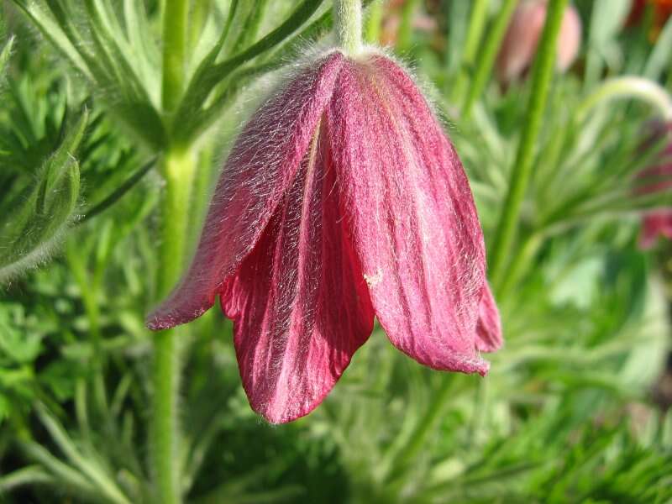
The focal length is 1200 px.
* **the flower petal at column 409, row 215 z distance from camera:** 12.7 centimetres.
* **point column 283, row 179 depth (from camera):** 12.7 centimetres.
* **sensor-to-point column 115, row 72 distance:** 14.3 centimetres.
* **distance between point column 178, row 17 and the flower petal at column 409, row 215:** 3.8 centimetres.
* **camera range to point column 493, row 339:** 13.9 centimetres.
* **true distance point column 283, row 179 to point column 115, row 72:** 2.9 centimetres.
* **viewer distance to point column 178, row 17:** 14.0 centimetres.
